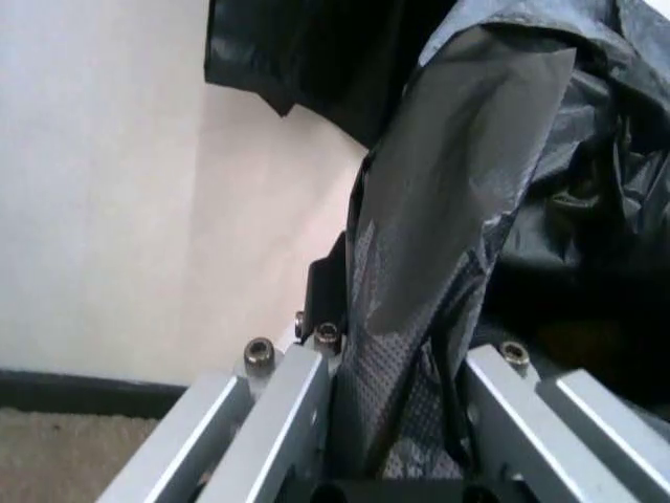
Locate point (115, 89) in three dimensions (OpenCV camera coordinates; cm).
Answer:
(-21.1, -12.1, 32.5)

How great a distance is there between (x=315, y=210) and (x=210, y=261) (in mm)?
142

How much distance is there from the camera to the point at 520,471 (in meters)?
0.066

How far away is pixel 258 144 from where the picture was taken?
384mm

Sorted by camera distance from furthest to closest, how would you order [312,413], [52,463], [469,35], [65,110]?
1. [52,463]
2. [65,110]
3. [469,35]
4. [312,413]

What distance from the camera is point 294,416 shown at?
70 mm

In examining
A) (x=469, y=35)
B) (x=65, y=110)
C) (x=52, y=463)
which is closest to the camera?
(x=469, y=35)

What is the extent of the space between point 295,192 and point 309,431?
13.99 inches

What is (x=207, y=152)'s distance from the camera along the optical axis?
37.3 cm

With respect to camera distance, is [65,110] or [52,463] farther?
[52,463]

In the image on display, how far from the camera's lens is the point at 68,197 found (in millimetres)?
355

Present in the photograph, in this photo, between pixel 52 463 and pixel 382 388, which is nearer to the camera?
pixel 382 388

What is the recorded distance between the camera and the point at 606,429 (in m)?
0.067

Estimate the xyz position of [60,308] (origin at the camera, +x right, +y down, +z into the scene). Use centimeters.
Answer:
(-32.8, 4.8, 40.4)

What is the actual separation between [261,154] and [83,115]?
0.175 metres

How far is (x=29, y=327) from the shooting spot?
403 millimetres

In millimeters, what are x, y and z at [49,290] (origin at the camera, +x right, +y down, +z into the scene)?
(-330, 31, 391)

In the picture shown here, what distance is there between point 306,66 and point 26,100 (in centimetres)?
26.2

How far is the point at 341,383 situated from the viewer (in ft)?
0.294

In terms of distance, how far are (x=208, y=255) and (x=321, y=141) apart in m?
0.176

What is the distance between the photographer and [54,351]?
42.5cm

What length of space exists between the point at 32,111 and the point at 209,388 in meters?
0.371

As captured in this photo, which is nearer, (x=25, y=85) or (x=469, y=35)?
(x=469, y=35)
